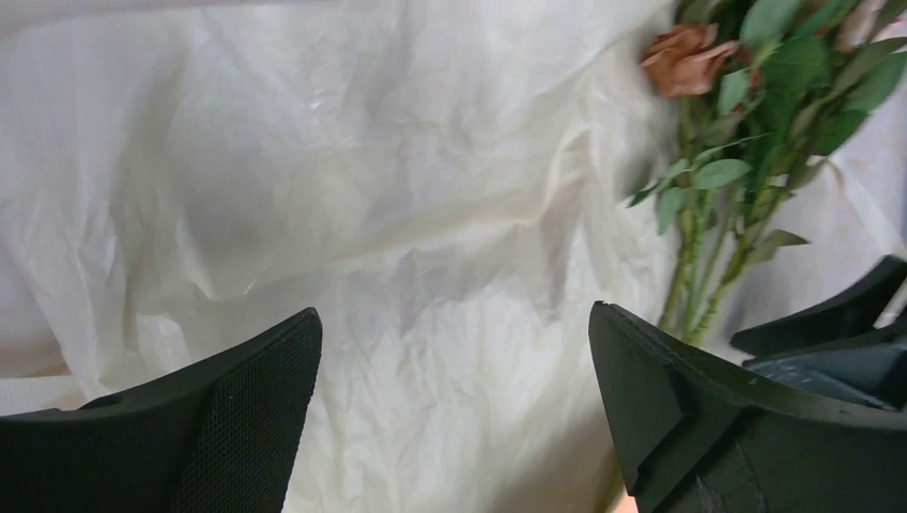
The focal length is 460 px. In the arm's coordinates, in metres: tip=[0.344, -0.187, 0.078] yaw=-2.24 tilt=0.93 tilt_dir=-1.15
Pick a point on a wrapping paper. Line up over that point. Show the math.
Wrapping paper: pixel (369, 160)
Where the gripper would land: (379, 289)
Gap right in the picture ≈ -0.005 m
Gap up in the picture ≈ 0.056 m
Picture right, in the arm's axes = (cos(yaw), sin(yaw)) = (cos(-2.24), sin(-2.24)) = (-0.620, -0.784)
Picture up, in the arm's axes = (-sin(yaw), cos(yaw)) = (0.784, -0.620)
Move = gap right × picture right + gap up × picture up = -0.005 × (-0.620, -0.784) + 0.056 × (0.784, -0.620) = (0.047, -0.031) m
Target = tip + move = (0.344, -0.187) + (0.047, -0.031) = (0.391, -0.218) m
Length of the move = √(0.047² + (-0.031)²) = 0.056 m
Lined up before moving (within 0.02 m)? 0.056 ≥ 0.02, so no
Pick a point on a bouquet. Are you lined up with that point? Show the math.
Bouquet: pixel (772, 68)
Where the gripper would land: (379, 289)
Gap right in the picture ≈ 0.231 m
Gap up in the picture ≈ 0.123 m
Picture right, in the arm's axes = (cos(yaw), sin(yaw)) = (cos(-2.24), sin(-2.24)) = (-0.620, -0.784)
Picture up, in the arm's axes = (-sin(yaw), cos(yaw)) = (0.784, -0.620)
Move = gap right × picture right + gap up × picture up = 0.231 × (-0.620, -0.784) + 0.123 × (0.784, -0.620) = (-0.047, -0.257) m
Target = tip + move = (0.344, -0.187) + (-0.047, -0.257) = (0.297, -0.444) m
Length of the move = √((-0.047)² + (-0.257)²) = 0.261 m
Lined up (within 0.02 m)? 0.261 ≥ 0.02, so no
